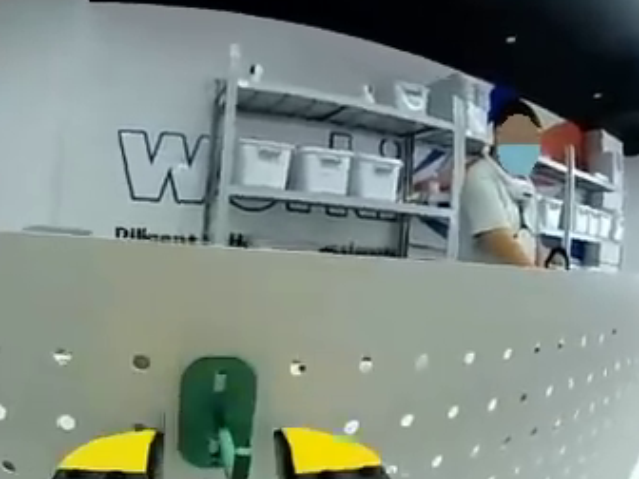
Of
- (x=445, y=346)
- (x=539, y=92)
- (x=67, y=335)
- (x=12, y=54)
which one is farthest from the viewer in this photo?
(x=539, y=92)

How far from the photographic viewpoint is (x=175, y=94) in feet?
7.864

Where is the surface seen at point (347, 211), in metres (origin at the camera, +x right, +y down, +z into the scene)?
(0.205, -0.199, 2.948)

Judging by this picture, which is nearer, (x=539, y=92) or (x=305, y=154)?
(x=305, y=154)

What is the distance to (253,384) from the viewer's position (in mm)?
124

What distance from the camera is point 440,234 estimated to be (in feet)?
10.671

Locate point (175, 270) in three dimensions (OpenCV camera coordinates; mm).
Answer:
(-43, 10, 115)

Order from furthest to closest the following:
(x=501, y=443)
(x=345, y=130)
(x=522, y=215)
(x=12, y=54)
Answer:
(x=345, y=130)
(x=12, y=54)
(x=522, y=215)
(x=501, y=443)

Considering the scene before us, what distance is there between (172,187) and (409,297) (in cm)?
251.8

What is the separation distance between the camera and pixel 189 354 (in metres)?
0.119

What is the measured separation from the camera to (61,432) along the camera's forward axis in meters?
0.105

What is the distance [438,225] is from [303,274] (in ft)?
10.693

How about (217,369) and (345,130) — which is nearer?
(217,369)

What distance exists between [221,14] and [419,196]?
1.987 metres

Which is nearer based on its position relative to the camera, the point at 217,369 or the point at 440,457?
the point at 217,369

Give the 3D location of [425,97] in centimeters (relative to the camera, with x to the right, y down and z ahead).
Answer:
(76.9, -95.1, 260.9)

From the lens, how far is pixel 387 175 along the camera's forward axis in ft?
7.863

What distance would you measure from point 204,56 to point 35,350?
2.752m

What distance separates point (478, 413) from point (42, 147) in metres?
2.612

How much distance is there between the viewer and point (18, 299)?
9.8cm

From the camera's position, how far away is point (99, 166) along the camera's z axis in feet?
7.314

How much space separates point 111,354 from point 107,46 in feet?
9.095

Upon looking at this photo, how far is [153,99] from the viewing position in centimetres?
234.0
